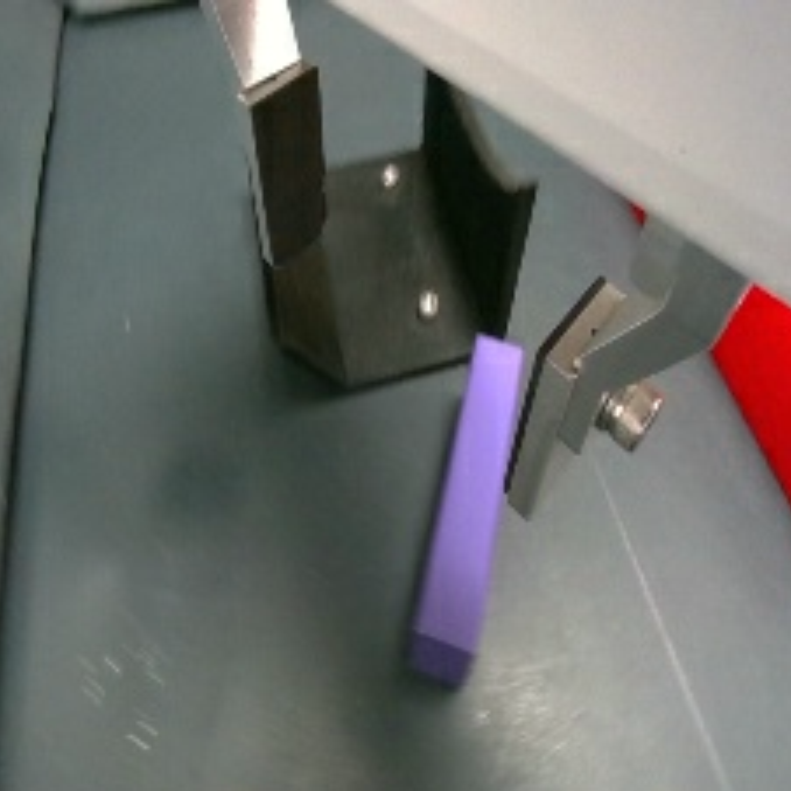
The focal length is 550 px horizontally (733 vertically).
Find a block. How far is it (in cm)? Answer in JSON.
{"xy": [453, 607], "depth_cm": 18.1}
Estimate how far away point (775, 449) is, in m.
0.235
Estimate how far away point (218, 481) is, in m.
0.238
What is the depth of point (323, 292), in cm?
26.7
